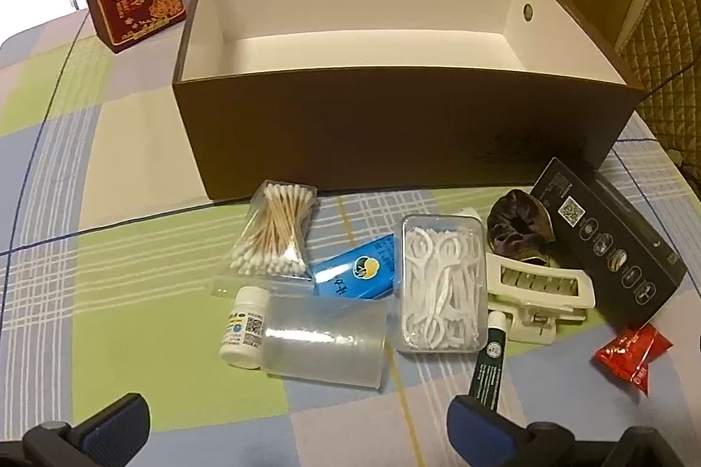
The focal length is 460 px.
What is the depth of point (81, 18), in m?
0.54
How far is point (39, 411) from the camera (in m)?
0.28
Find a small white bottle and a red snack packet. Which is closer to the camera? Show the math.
Small white bottle: at (246, 329), depth ≈ 27.4 cm
Red snack packet: at (632, 353), depth ≈ 24.6 cm
Depths: 24.6 < 27.4
Closer to the camera: red snack packet
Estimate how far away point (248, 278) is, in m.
0.31
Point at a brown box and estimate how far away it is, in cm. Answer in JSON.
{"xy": [400, 143], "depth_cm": 30.9}
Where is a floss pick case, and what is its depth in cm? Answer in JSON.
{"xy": [440, 283], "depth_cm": 27.0}
